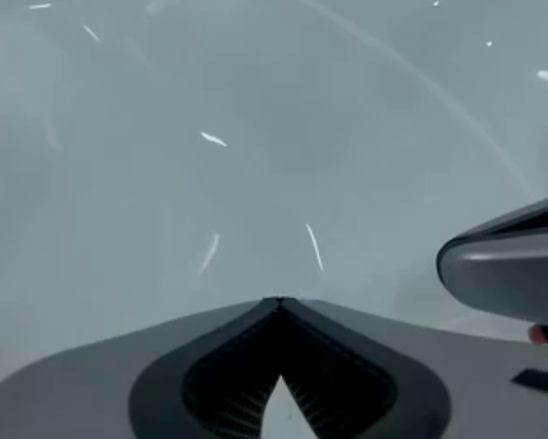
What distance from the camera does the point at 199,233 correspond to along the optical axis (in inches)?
11.21

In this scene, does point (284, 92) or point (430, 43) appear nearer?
point (430, 43)

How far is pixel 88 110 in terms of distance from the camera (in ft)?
0.90

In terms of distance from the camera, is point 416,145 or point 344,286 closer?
point 416,145

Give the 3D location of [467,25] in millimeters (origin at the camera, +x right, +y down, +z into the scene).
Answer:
(167, -157, 157)

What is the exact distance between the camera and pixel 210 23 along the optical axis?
0.792 ft

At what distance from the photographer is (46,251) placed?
260 mm

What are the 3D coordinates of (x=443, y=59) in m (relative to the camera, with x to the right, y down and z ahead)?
(0.152, -0.136, 0.183)

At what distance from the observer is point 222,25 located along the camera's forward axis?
23.8 cm

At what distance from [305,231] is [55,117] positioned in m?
0.33

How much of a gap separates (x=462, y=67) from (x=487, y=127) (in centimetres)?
5.9

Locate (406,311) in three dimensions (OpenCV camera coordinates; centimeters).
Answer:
(14.5, 10.6, 27.9)

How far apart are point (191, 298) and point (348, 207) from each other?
0.647 ft

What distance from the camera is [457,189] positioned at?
0.23 m

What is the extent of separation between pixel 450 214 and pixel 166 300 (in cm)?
31.2

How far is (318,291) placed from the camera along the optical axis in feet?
0.97

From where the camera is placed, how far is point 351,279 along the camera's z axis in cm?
28.6

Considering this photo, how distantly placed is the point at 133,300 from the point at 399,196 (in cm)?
30.9

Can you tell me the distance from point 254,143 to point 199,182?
0.243 feet

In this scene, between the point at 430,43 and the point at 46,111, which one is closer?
the point at 430,43

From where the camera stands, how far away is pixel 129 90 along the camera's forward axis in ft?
0.93
